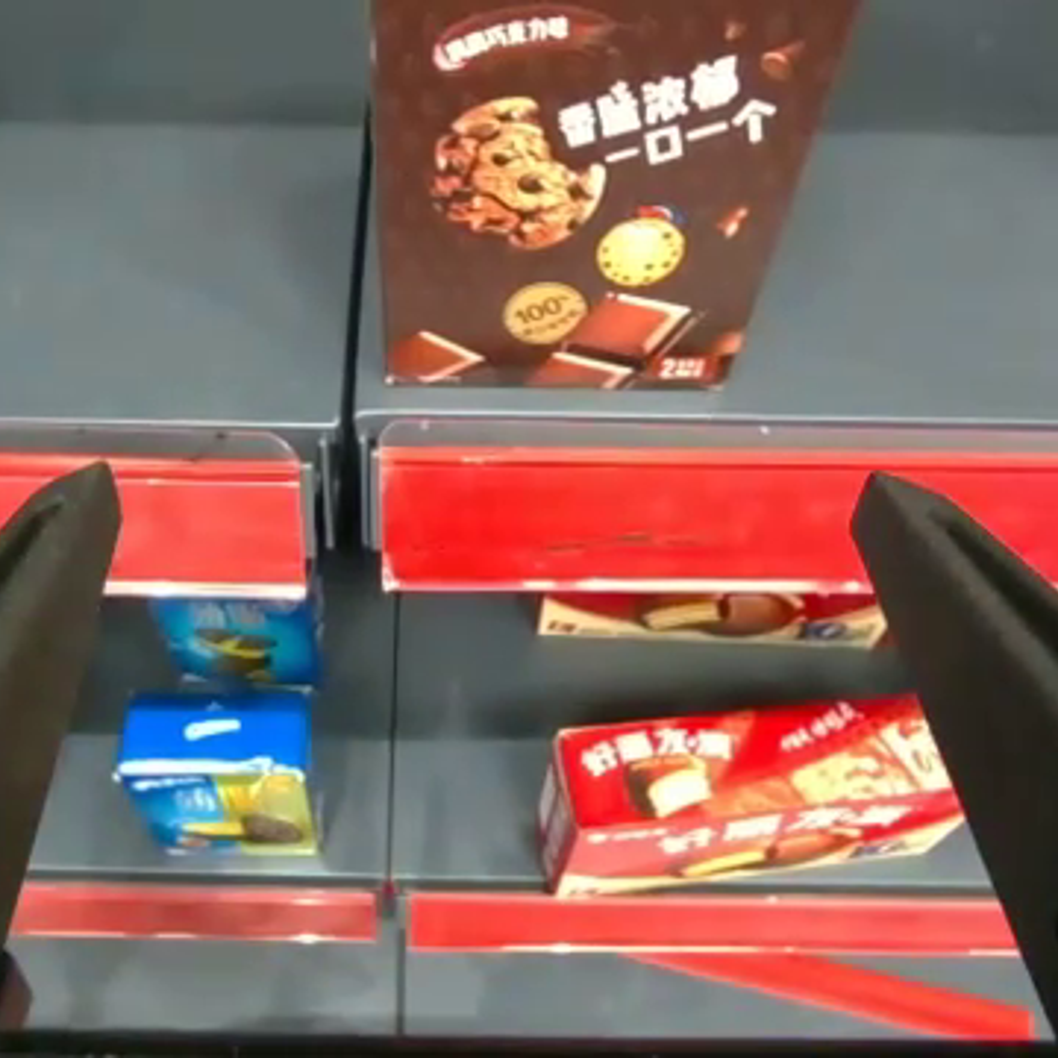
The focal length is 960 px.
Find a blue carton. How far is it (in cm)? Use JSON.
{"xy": [216, 747], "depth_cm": 49.1}
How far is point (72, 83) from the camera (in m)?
0.357
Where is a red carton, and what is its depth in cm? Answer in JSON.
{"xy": [700, 797], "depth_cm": 49.3}
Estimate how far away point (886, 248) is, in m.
0.289
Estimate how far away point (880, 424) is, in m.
0.249
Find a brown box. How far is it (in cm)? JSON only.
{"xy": [595, 121], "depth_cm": 19.4}
